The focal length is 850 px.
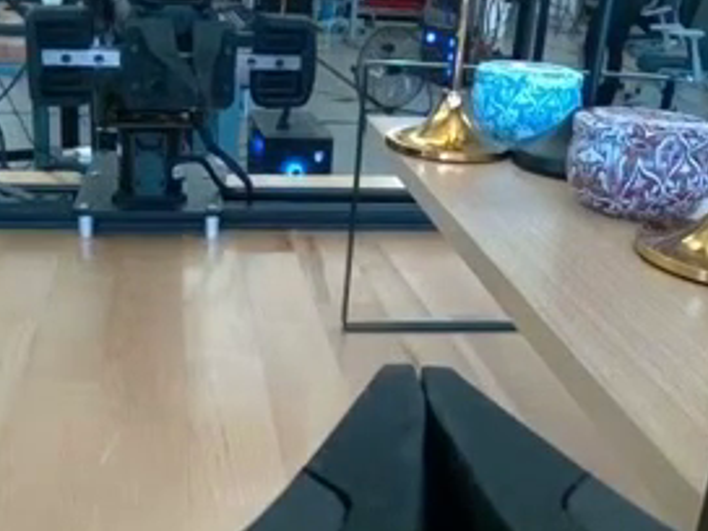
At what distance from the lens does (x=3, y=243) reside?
26.91 inches

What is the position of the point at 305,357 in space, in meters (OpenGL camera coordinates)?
(-0.031, -0.058, -0.533)

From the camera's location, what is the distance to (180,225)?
2.404 ft

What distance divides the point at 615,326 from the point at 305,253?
0.476 meters

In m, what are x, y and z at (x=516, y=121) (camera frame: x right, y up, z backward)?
(0.087, 0.077, -0.454)

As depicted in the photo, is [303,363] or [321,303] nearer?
[303,363]

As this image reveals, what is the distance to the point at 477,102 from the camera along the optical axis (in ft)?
1.538

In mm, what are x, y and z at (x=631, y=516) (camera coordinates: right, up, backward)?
(22, -20, -68)

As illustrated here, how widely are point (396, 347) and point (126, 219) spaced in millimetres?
293

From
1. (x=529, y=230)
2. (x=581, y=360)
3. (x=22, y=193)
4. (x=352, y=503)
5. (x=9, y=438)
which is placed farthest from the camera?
(x=22, y=193)

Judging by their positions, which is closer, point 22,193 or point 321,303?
point 321,303

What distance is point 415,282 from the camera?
66.5 centimetres

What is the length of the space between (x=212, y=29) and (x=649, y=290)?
371 millimetres

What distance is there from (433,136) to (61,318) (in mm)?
284

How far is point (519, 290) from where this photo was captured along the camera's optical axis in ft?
0.881

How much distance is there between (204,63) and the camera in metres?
0.541

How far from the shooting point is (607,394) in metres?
0.206

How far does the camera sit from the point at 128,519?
37.4cm

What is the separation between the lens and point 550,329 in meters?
0.241

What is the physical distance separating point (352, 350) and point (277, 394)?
74mm

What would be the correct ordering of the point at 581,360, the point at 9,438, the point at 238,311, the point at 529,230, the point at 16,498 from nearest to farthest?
the point at 581,360 < the point at 529,230 < the point at 16,498 < the point at 9,438 < the point at 238,311

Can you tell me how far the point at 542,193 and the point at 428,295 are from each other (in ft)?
0.887

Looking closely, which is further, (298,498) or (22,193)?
(22,193)
